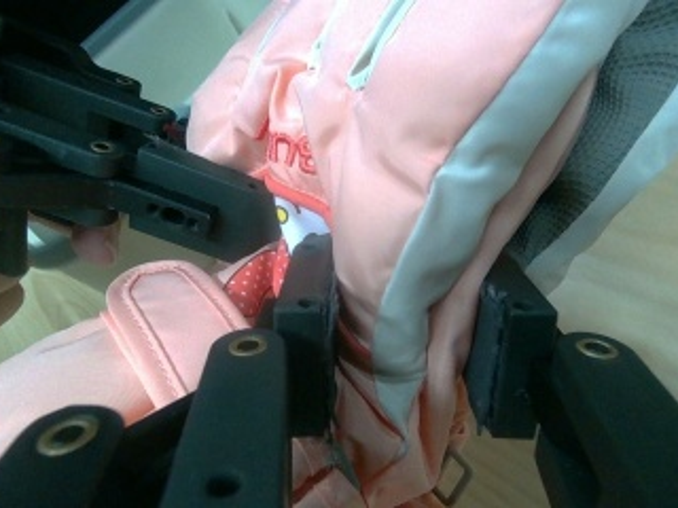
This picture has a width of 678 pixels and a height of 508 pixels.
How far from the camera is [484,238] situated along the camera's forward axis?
0.081 m

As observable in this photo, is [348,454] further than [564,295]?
No

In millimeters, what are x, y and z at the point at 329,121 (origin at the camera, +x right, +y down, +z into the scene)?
(-2, -24, 84)

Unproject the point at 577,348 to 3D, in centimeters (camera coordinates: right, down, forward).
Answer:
(3.6, 1.4, 6.9)

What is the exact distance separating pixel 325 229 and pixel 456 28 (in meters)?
0.048

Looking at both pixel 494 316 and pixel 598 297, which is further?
pixel 598 297

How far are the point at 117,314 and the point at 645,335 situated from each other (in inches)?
7.44

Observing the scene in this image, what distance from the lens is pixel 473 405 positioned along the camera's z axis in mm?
86

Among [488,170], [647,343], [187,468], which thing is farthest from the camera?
[647,343]

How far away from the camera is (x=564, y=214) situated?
96mm

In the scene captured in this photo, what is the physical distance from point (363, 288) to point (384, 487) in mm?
43

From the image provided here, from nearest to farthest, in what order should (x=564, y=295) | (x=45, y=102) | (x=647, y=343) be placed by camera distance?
(x=45, y=102) → (x=647, y=343) → (x=564, y=295)

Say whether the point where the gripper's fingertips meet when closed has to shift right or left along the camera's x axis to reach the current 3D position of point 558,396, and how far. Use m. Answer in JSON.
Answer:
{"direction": "right", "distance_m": 0.021}

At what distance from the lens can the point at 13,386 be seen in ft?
0.309

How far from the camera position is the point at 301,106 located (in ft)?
0.298

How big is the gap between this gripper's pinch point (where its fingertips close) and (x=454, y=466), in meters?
0.111

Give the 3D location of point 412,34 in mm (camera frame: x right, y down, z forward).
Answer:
(11, -33, 69)

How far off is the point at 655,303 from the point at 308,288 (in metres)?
0.172

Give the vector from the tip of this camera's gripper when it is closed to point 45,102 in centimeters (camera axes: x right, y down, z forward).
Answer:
(-9.7, -5.1, 2.4)

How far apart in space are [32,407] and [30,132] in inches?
2.34

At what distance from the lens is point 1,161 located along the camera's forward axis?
0.095m

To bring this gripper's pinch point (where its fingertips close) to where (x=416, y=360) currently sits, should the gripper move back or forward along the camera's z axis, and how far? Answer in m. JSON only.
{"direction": "back", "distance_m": 0.027}

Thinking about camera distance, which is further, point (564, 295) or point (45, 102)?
point (564, 295)

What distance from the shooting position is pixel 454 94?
0.213 feet

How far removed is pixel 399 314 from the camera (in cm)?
8.0

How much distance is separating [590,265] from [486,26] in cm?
17.3

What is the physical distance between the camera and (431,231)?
0.236 feet
